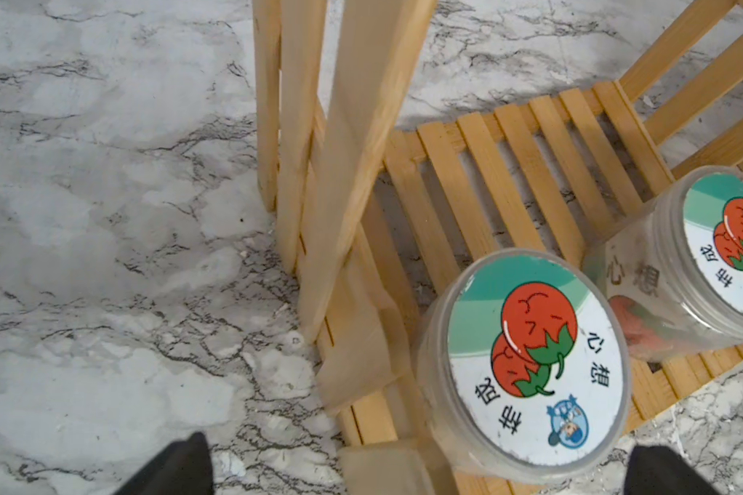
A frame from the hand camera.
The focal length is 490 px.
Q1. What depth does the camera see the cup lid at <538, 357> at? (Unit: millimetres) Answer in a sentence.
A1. From the viewpoint of this photo, the cup lid at <538, 357> is 176 mm away.

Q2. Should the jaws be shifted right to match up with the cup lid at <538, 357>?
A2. yes

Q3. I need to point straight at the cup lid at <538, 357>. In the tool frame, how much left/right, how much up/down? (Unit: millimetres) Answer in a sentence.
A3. Move the gripper 44 mm to the right and 42 mm down.

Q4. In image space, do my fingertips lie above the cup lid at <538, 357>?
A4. No.

